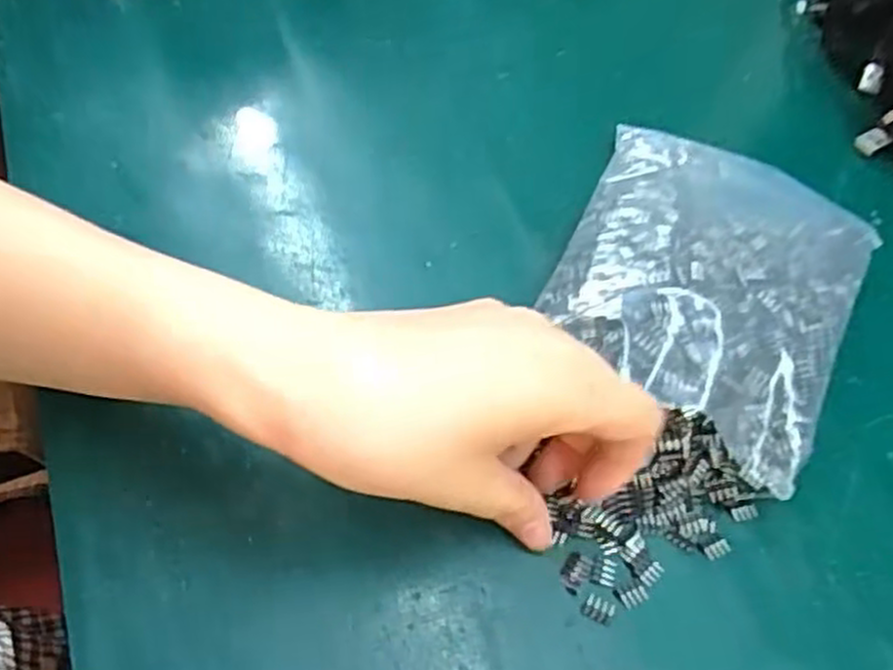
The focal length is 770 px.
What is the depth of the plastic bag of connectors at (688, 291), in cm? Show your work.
Edge pixels: (570, 238), (836, 363)
Real size ≈ 12.1 cm
Size in the image = sqrt((836 - 570)^2 + (363 - 238)^2) = 294 px
Depth = focal length * real size / size in the image = 770 * 12.1 / 294 = 31.7 cm
